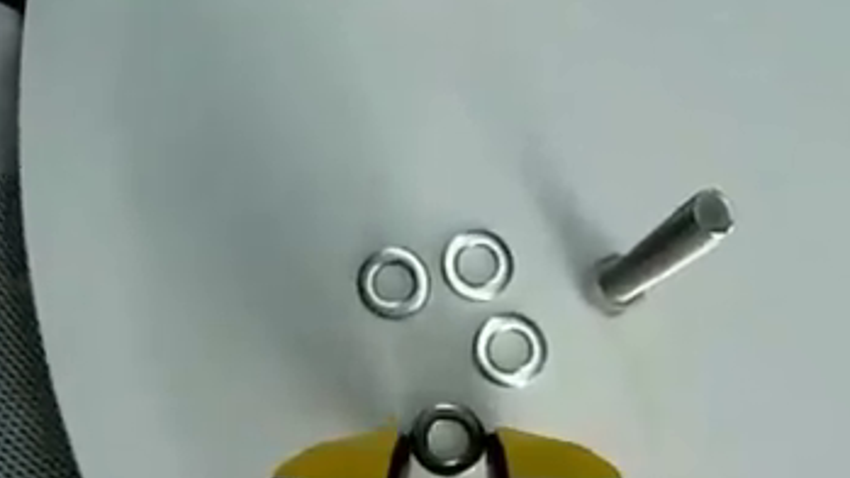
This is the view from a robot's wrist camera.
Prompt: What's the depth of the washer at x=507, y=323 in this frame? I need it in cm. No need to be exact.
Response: 13 centimeters

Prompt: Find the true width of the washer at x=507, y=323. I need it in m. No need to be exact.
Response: 0.02 meters

